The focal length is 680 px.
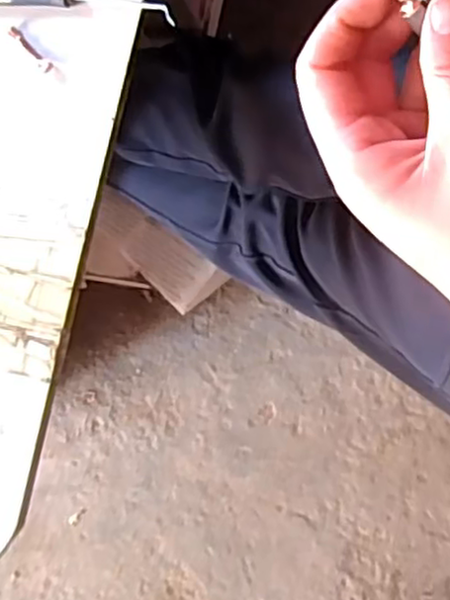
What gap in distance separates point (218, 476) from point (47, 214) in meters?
0.49

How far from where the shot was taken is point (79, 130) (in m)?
0.48

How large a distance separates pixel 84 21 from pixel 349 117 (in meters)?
0.32

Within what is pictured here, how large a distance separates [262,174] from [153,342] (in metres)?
0.39

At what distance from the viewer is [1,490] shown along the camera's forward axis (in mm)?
470

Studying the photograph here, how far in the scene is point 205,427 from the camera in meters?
0.89

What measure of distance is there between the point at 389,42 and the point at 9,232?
318mm

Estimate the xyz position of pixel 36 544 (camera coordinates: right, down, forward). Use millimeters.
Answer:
(-209, 271, 910)

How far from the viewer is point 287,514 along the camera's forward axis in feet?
2.83

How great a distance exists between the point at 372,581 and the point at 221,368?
29.9cm

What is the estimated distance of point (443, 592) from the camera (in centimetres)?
82.4

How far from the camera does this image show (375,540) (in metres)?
0.84

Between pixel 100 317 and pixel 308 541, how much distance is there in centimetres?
36.5

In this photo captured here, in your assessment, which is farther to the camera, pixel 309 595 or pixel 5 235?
pixel 309 595

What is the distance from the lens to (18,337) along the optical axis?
474 millimetres

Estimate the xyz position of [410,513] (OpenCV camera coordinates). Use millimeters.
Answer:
(220, 242, 831)

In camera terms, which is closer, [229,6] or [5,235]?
[5,235]

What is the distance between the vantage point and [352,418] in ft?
2.79

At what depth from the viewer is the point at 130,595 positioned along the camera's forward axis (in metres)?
0.90

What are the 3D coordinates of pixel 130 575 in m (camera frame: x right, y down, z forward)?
(-0.100, 0.307, 0.896)
